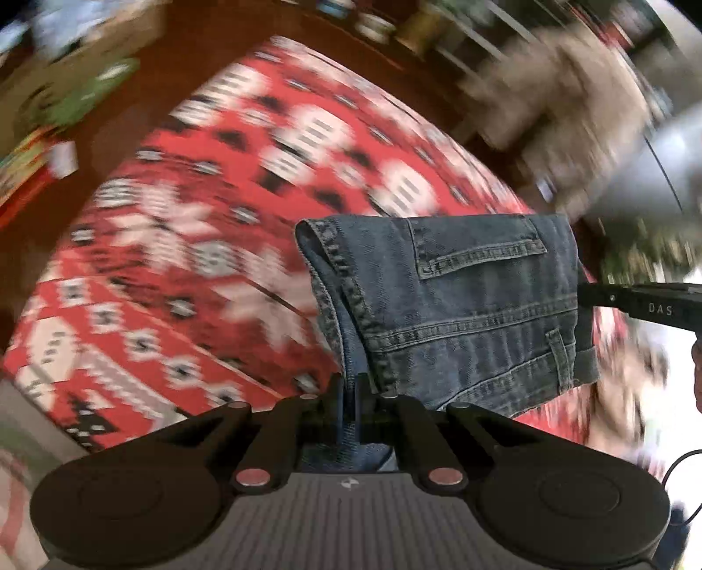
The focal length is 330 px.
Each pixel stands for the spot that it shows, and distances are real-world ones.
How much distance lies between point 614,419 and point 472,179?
1.548ft

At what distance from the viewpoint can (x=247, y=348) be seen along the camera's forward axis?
10.72 inches

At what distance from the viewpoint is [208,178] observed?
11.20 inches

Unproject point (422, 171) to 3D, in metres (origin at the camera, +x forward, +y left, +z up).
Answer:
(0.391, -0.093, 0.174)

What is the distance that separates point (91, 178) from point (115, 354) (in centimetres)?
80.8

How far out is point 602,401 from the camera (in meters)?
0.43

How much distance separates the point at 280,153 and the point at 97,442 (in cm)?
34.0

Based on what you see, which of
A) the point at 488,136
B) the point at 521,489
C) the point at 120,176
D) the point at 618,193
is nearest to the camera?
the point at 521,489

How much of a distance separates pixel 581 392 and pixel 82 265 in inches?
27.63

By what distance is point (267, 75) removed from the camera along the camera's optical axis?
33.4cm

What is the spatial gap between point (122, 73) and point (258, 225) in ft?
3.64

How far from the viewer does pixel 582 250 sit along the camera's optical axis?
137.5cm

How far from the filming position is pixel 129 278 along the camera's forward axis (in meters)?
0.24

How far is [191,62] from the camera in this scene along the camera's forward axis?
2.741 feet

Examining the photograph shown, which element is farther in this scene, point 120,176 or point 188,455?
point 120,176

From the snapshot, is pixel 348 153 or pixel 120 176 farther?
pixel 348 153

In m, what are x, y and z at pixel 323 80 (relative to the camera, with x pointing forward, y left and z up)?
(0.363, 0.037, 0.303)

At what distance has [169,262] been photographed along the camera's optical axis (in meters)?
0.26

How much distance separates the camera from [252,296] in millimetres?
282

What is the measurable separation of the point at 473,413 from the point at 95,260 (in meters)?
0.31

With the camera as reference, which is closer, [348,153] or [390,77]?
[348,153]

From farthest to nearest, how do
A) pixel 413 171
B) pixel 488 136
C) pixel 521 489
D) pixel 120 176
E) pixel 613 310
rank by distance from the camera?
1. pixel 488 136
2. pixel 613 310
3. pixel 413 171
4. pixel 120 176
5. pixel 521 489

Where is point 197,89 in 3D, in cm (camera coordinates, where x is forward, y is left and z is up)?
(83.0, 51.7, 72.9)
